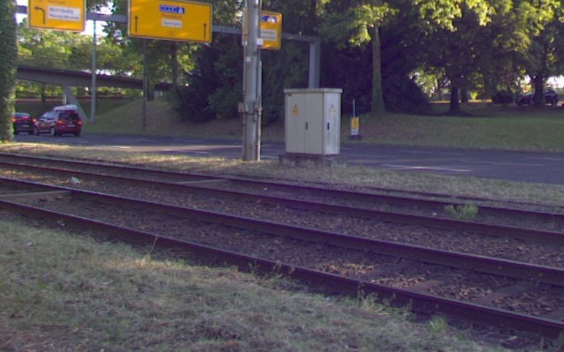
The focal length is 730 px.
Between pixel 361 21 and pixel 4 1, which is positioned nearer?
pixel 4 1

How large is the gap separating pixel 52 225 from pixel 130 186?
17.5ft

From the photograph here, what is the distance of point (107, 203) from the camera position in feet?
41.7

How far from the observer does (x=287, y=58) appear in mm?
47876

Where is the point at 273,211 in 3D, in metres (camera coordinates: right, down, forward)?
(-0.09, 0.52, 11.61)

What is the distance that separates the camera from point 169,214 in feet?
36.5

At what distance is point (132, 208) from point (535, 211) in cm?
620

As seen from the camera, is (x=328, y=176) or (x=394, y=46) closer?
(x=328, y=176)

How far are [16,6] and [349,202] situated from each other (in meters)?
22.0

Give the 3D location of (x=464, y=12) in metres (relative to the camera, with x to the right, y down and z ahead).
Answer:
(11.39, -9.92, 43.87)

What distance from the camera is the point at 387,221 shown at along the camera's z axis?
10274 millimetres

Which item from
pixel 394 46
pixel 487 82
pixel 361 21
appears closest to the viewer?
pixel 361 21

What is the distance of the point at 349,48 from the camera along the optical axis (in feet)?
149

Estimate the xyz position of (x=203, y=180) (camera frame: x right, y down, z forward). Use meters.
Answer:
(-1.67, 0.07, 16.63)

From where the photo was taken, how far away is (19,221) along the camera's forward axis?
35.3ft

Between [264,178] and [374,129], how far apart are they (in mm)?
26115

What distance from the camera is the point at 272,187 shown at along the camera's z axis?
578 inches

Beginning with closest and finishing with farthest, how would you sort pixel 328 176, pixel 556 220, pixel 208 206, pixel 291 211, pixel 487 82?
pixel 556 220, pixel 291 211, pixel 208 206, pixel 328 176, pixel 487 82

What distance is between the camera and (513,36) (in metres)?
41.8

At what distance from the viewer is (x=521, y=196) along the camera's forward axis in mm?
11739

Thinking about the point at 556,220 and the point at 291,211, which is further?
the point at 291,211

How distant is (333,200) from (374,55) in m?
30.9

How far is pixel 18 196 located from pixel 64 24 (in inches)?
908
